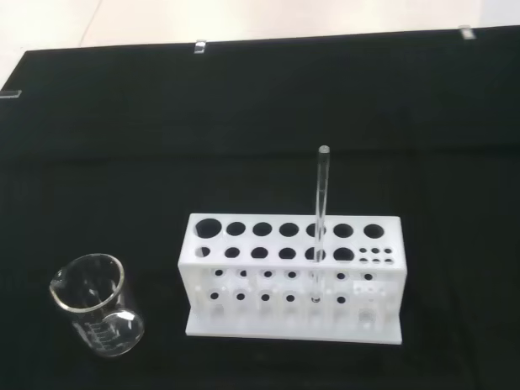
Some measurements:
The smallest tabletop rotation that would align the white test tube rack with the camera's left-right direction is 5 deg.
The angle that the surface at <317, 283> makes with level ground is 80 deg.
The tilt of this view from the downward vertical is 45 deg.
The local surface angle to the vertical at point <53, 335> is 90 deg.
